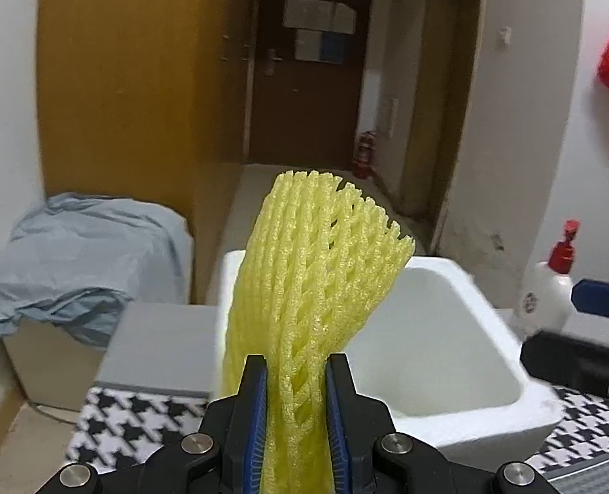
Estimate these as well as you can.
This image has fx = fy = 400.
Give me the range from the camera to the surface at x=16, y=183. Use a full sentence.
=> Seen from the camera, the surface at x=16, y=183 lies at a depth of 106.4 centimetres.
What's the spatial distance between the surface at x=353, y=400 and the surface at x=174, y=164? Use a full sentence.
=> The 3D distance between the surface at x=353, y=400 and the surface at x=174, y=164 comes to 130.5 centimetres.
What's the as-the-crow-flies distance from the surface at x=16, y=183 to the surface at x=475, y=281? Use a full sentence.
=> Going straight from the surface at x=16, y=183 to the surface at x=475, y=281 covers 196.5 centimetres.
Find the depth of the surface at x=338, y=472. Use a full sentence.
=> The z-distance from the camera to the surface at x=338, y=472 is 7.7 centimetres.
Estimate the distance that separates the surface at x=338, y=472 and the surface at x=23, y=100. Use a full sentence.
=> The distance of the surface at x=338, y=472 from the surface at x=23, y=100 is about 144.4 centimetres.
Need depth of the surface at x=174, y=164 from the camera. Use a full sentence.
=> The estimated depth of the surface at x=174, y=164 from the camera is 128.0 centimetres.
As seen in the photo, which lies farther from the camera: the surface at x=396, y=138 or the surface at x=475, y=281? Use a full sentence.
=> Of the surface at x=396, y=138 and the surface at x=475, y=281, the camera is farther from the surface at x=396, y=138.
